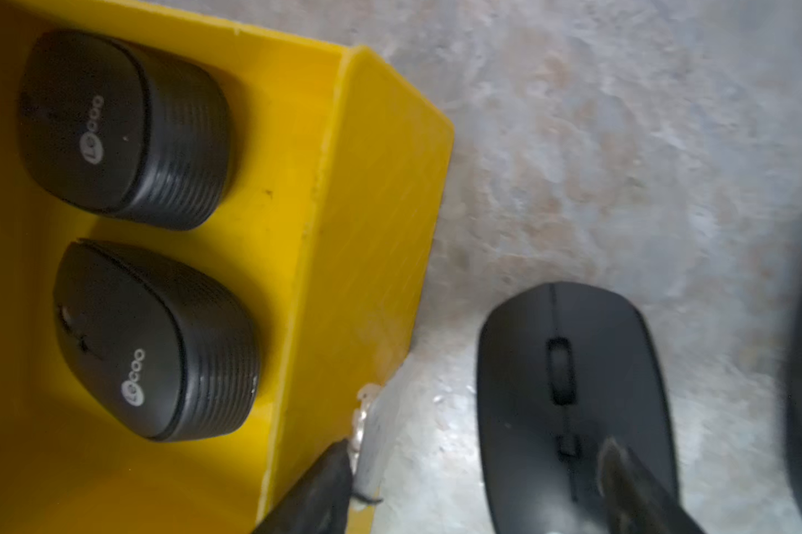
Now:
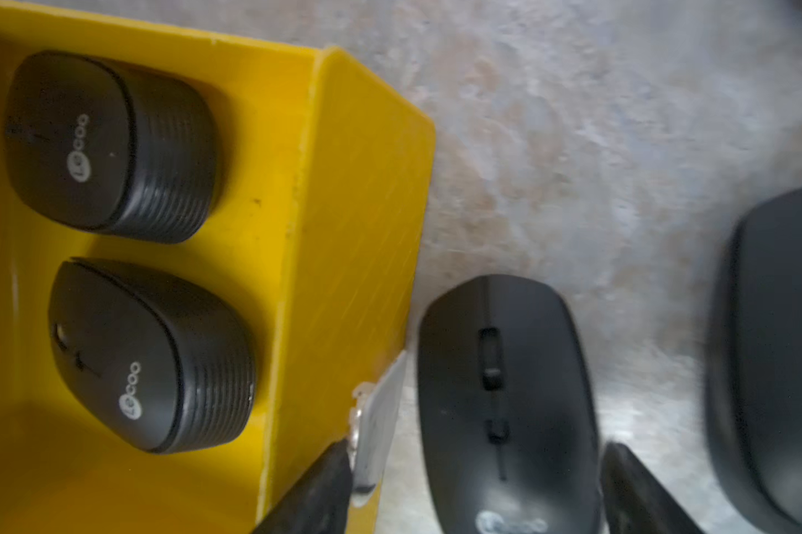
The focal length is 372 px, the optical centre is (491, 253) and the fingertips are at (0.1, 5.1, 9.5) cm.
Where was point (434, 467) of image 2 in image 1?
[495, 482]
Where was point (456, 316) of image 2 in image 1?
[522, 324]
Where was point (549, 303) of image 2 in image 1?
[623, 314]
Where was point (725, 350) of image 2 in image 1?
out of view
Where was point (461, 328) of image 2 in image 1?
[527, 337]
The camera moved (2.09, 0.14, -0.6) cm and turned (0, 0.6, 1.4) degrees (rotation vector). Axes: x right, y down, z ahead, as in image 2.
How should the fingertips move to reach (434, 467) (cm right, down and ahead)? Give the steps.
In image 1: (495, 482)
Lens distortion: small
Corrected for the turn = (495, 482) rotated by (0, -0.6, -1.4) degrees = (497, 482)
Disparity in x = 497 − 434 = 63 px
Pixels from centre = 497 − 491 = 6 px
Depth = (focal length × move right − pixels from centre × move ahead) ÷ disparity = (372 × 2.09 − 6 × (-0.6)) ÷ 63 = (777.48 − (-3.6)) ÷ 63 = 781.08 ÷ 63 = 12.4 cm
Right of the camera ≈ -1.9 cm
Down from the camera ≈ 6.7 cm
From the fingertips = (right, down, depth) − fingertips = (-1.9, 6.7, 12.4) − (0.1, 5.1, 9.5) = (-2.0, 1.6, 2.9) cm
If I closed now, would that point be between the fingertips? no
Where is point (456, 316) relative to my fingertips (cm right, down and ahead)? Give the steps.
In image 1: (522, 324)
Lens distortion: small
Corrected for the turn = (522, 324) rotated by (0, -0.6, -1.4) degrees = (520, 323)
Disparity in x = 520 − 456 = 64 px
Pixels from centre = 520 − 491 = 29 px
Depth = (focal length × move right − pixels from centre × move ahead) ÷ disparity = (372 × 2.09 − 29 × (-0.6)) ÷ 64 = (777.48 − (-17.4)) ÷ 64 = 794.88 ÷ 64 = 12.4 cm
Right of the camera ≈ -1.2 cm
Down from the camera ≈ 1.9 cm
From the fingertips = (right, down, depth) − fingertips = (-1.2, 1.9, 12.4) − (0.1, 5.1, 9.5) = (-1.3, -3.2, 2.9) cm
If I closed now, would that point be between the fingertips? no
